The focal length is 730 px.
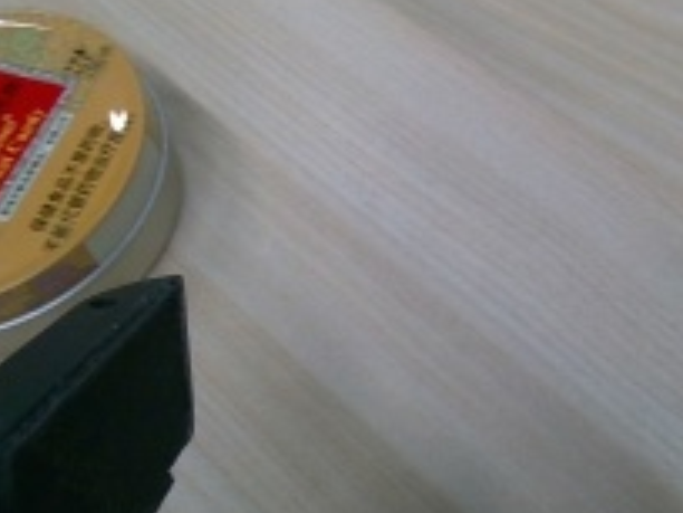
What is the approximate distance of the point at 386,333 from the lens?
0.469 ft

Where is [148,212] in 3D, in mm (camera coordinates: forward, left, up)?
(146, 36, 8)

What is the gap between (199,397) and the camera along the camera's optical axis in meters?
0.143

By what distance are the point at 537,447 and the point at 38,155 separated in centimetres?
10.7

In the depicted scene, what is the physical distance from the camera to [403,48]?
17.4 centimetres

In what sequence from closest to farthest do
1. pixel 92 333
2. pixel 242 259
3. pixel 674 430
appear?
pixel 92 333
pixel 674 430
pixel 242 259

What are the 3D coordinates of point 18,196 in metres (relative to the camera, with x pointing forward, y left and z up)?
(0.140, 0.058, 0.011)

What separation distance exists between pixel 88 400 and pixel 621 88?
0.135 metres

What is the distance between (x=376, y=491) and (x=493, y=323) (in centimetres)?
3.8

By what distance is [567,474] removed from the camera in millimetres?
126

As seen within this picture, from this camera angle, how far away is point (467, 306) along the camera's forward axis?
14.3 cm

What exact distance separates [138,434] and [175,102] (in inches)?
4.37

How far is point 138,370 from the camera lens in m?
0.080

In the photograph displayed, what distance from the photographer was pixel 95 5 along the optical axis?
7.57 inches

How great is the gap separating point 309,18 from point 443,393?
0.100 meters

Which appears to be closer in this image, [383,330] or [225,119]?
[383,330]

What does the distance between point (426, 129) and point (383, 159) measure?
0.012m

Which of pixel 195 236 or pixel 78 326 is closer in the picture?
pixel 78 326

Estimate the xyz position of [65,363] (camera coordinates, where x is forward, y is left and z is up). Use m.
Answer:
(0.072, 0.026, -0.010)

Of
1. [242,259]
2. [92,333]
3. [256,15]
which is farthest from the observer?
[256,15]

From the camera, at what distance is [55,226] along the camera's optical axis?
5.36 inches

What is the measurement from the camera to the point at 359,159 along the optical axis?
0.161 meters

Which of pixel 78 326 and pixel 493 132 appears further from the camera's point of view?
pixel 493 132
